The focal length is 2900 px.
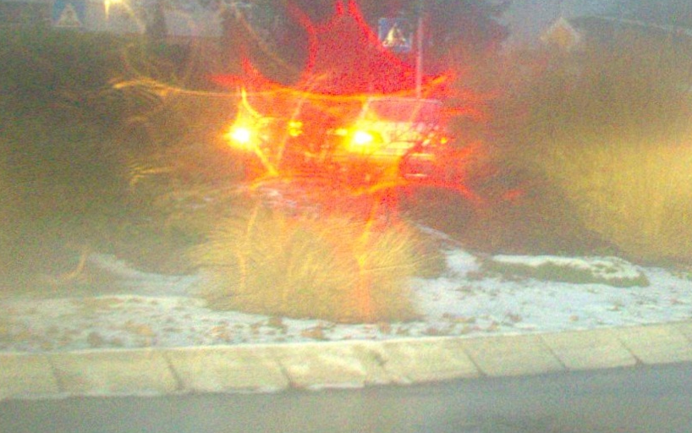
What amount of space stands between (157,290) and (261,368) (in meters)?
1.47

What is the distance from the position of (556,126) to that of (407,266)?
498cm

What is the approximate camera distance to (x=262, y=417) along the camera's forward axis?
12169 millimetres

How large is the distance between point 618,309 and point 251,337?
8.01 feet

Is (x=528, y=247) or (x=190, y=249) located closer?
(x=190, y=249)

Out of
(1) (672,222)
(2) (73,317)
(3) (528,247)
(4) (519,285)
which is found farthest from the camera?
(1) (672,222)

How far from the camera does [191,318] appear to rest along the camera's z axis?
1305 centimetres

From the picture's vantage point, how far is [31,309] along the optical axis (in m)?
12.9

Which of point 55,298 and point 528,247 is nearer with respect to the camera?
point 55,298

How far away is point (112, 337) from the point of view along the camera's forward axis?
12.4 meters

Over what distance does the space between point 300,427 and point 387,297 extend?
1.22m

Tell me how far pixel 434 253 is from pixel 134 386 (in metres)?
2.24

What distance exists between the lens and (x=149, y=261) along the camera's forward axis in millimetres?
14457

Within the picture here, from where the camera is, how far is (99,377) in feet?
38.9

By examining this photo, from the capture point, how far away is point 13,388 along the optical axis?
11.6 metres

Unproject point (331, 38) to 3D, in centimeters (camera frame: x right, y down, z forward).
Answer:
(-12, -142, 2329)

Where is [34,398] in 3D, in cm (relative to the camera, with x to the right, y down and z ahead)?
(-124, 72, 1163)

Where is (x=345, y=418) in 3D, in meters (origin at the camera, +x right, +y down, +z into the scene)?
(0.00, 0.86, 12.49)

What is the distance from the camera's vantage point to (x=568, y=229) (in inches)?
638

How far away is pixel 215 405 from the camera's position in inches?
471

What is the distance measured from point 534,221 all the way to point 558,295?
4.96 feet

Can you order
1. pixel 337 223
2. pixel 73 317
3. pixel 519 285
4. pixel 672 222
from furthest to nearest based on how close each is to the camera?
pixel 672 222 → pixel 519 285 → pixel 337 223 → pixel 73 317

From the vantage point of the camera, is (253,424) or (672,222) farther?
(672,222)
